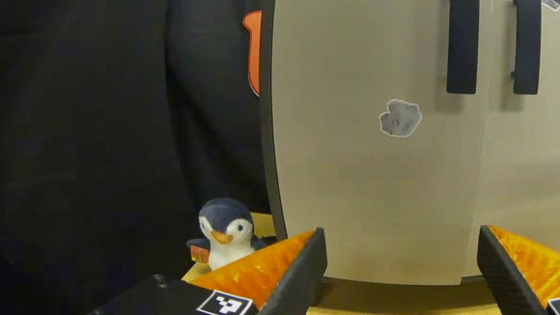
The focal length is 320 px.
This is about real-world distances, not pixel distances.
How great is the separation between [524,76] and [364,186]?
0.228 m

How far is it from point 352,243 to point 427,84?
23.7cm

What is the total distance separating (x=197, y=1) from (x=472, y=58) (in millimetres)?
820

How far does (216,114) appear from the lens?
0.914 meters

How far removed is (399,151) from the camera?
310 millimetres

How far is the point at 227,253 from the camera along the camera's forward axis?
0.567m

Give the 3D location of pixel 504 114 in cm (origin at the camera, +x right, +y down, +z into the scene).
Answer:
(24.6, -4.8, 27.3)

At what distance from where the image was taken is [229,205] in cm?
55.1

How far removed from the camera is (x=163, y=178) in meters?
0.867

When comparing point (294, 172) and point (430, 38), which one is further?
point (294, 172)

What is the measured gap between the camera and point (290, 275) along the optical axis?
0.118 metres

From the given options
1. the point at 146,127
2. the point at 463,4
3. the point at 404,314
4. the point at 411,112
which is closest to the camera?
the point at 463,4

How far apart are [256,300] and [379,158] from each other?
0.257m

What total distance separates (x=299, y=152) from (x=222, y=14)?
67.0cm

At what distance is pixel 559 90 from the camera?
0.791 feet

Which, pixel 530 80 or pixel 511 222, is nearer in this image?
pixel 530 80

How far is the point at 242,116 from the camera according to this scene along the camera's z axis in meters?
0.911

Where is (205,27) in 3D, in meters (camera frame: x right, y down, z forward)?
(-0.250, -0.398, 0.822)

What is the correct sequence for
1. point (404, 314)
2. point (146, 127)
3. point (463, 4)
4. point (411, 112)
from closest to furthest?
point (463, 4)
point (411, 112)
point (404, 314)
point (146, 127)

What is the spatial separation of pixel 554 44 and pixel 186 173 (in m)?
0.994

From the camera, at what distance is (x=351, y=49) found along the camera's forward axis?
0.980 feet

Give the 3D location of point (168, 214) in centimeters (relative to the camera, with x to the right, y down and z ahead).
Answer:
(-34.9, 19.8, 87.7)

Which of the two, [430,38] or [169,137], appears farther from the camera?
[169,137]
